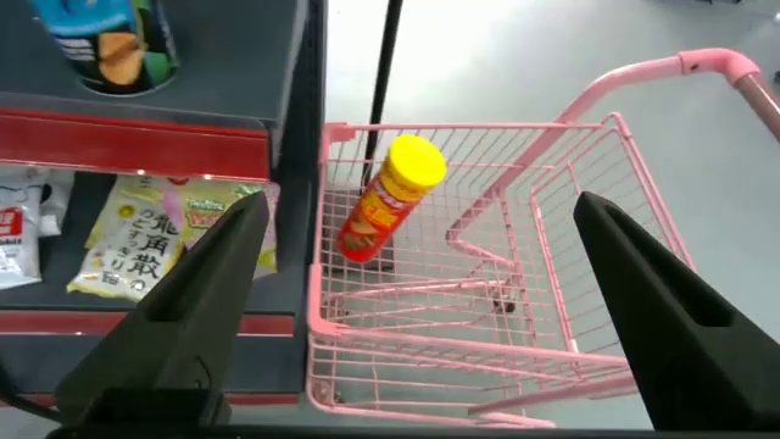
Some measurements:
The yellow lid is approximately 66 millimetres in width.
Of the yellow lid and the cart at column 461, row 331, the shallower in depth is the yellow lid.
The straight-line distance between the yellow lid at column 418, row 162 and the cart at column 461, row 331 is 842 millimetres.
